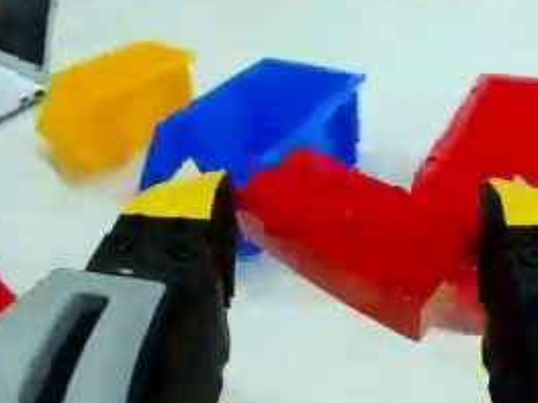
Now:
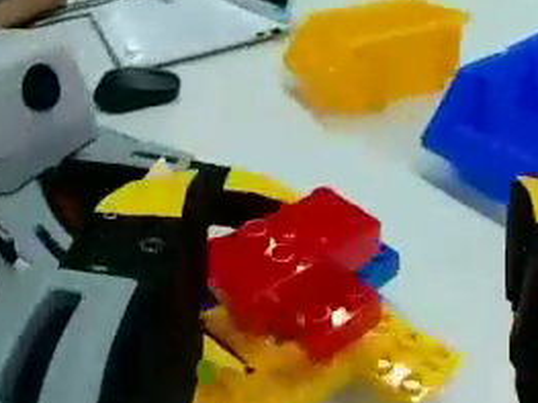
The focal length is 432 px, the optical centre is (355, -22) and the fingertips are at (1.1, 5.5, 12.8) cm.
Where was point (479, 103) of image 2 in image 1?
[188, 148]
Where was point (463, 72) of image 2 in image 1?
[168, 121]
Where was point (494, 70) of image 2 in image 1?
[203, 112]
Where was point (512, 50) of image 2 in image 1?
[225, 86]
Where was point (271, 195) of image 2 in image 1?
out of view
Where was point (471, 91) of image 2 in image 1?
[178, 138]
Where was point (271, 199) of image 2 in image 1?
out of view
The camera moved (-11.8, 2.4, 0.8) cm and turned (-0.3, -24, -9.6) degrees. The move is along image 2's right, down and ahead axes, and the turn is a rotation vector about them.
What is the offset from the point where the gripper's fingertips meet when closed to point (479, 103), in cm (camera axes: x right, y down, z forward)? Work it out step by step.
Match in image 1: (188, 148)
Lens distortion: too large to triangulate
Estimated depth ≈ 33.2 cm
Right of the camera ≈ 10.1 cm
Down from the camera ≈ 10.2 cm
From the fingertips = (right, down, depth) - fingertips = (10.1, 10.2, 33.2) - (1.1, 5.5, 12.8) = (9.0, 4.7, 20.4) cm
Would the fingertips close on that exact spot? no
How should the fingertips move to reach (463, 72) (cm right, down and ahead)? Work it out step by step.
Match in image 1: (168, 121)
Lens distortion: too large to triangulate
Estimated depth ≈ 31.9 cm
Right of the camera ≈ 8.3 cm
Down from the camera ≈ 7.2 cm
From the fingertips = (right, down, depth) - fingertips = (8.3, 7.2, 31.9) - (1.1, 5.5, 12.8) = (7.2, 1.7, 19.1) cm
Would the fingertips close on that exact spot? no
